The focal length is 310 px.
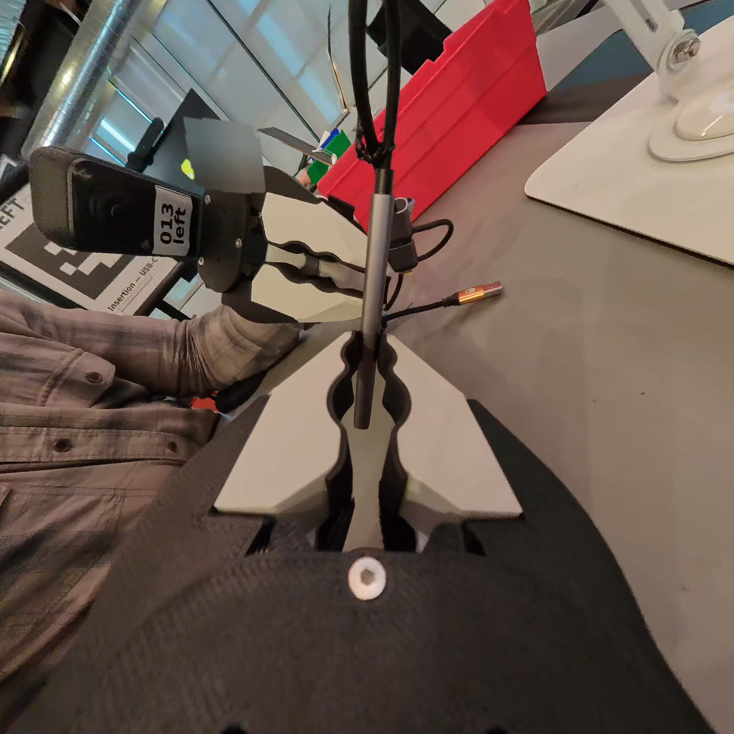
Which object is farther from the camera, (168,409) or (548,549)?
(168,409)

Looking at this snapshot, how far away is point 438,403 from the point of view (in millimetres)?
92

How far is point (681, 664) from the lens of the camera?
8.5cm

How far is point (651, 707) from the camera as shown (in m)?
0.038

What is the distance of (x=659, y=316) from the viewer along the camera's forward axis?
140 millimetres

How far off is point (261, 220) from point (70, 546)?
31.3 centimetres

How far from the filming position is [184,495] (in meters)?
0.065

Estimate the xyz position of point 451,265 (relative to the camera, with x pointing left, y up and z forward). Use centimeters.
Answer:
(-7.9, 9.4, 28.6)

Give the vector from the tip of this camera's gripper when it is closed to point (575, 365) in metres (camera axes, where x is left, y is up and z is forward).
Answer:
(-0.104, -0.014, 0.001)

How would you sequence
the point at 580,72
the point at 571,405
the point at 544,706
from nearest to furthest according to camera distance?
the point at 544,706, the point at 571,405, the point at 580,72

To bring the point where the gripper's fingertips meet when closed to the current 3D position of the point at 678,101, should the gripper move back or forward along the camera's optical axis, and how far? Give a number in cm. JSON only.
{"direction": "forward", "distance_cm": 5.1}

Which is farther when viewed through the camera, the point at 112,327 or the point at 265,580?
the point at 112,327

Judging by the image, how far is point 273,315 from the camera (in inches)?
7.67

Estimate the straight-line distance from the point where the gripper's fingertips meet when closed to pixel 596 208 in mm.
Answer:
177

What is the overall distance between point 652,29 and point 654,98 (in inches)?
1.61

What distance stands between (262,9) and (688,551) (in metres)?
5.617

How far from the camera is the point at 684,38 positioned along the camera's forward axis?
0.196 meters

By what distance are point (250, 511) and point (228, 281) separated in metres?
0.180

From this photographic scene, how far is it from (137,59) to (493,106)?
5.265 meters

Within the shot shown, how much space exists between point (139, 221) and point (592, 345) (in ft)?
0.827

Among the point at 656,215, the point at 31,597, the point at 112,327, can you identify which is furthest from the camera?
the point at 112,327

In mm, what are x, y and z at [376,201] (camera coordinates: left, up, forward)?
(-4, 65, 121)

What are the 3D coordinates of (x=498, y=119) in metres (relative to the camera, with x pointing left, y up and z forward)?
(-0.153, 0.288, 0.358)

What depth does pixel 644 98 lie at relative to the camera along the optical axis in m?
0.230

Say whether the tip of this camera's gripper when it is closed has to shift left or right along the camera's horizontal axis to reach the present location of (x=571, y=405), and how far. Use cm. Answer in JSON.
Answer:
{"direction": "right", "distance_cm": 9.5}

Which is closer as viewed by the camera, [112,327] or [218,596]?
[218,596]

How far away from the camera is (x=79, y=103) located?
3.348 meters
